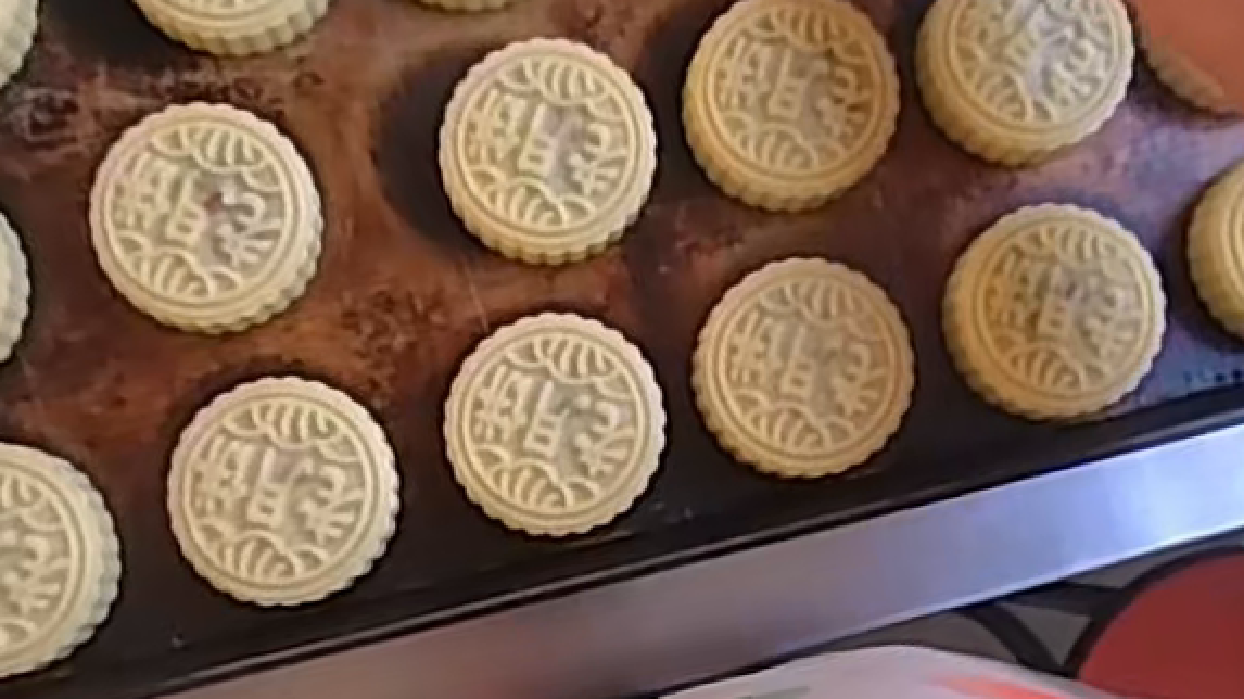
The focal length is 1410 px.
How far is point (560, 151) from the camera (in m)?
0.47
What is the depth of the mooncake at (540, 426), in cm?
46.7
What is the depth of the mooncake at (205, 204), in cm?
46.5
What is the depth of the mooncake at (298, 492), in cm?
45.6
